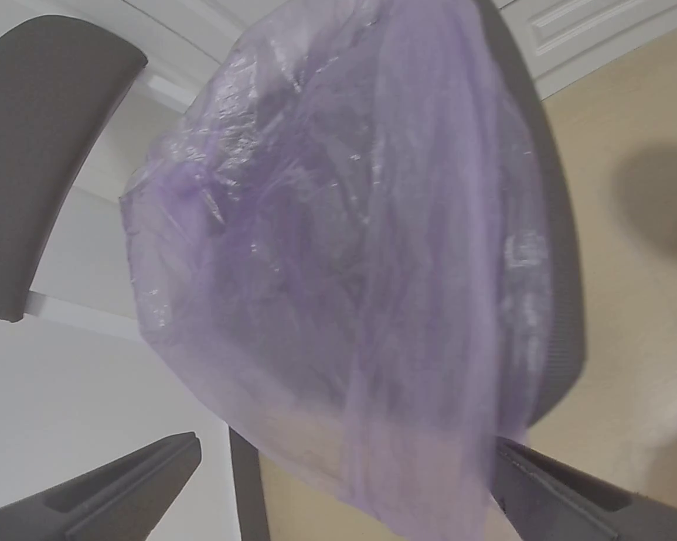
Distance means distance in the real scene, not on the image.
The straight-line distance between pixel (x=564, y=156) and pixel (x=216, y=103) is 24.4 inches.
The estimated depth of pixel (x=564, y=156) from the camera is 19.8 inches.
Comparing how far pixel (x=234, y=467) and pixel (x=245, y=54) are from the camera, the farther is pixel (x=234, y=467).
